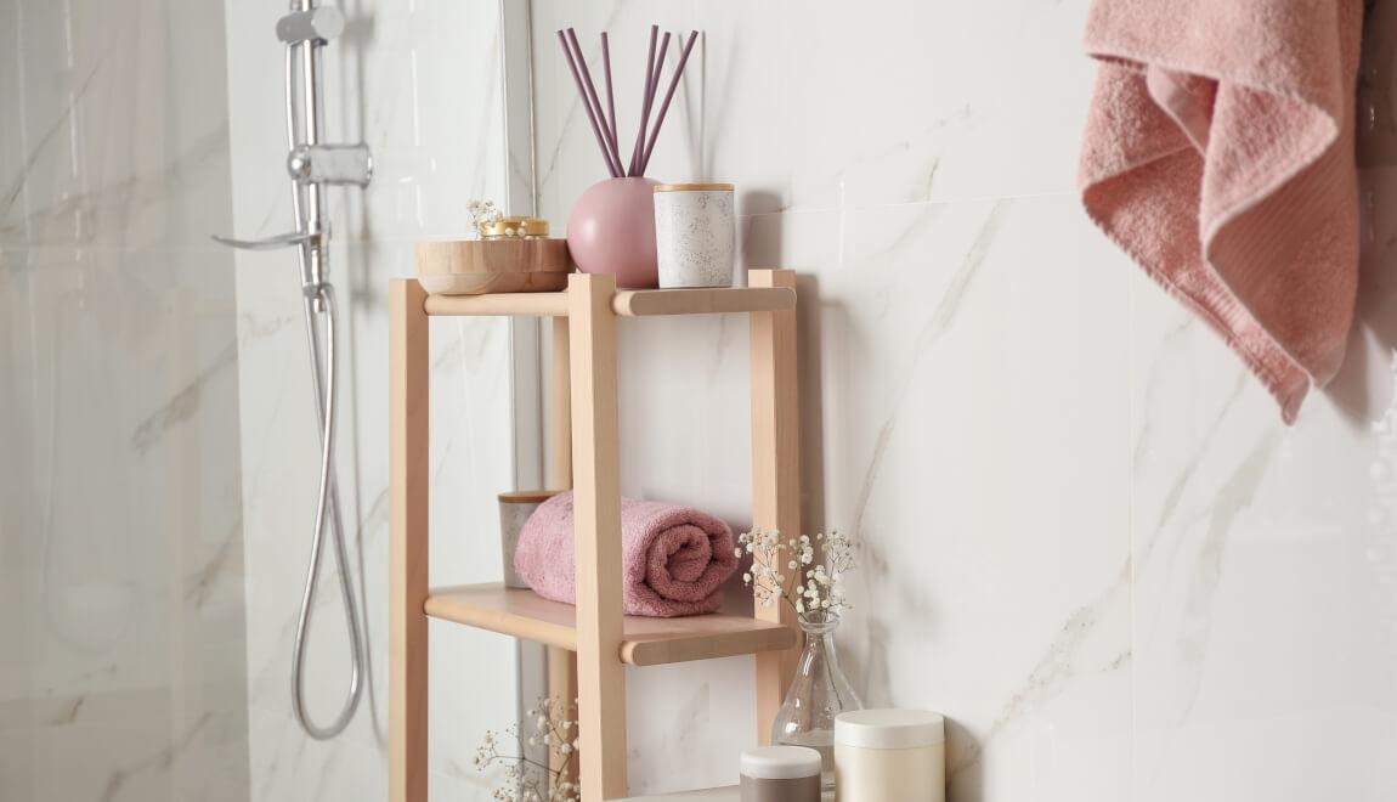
> Work out how far the white flower sprig at 798,563 is from the camera's viewpoint.
~230cm
> how far is it the clear glass bottle at 816,695 to the reed diffuser stick at 644,105
~61cm
> quick check: pixel 1268,20 or the wooden bowl closer to cam?
Pixel 1268,20
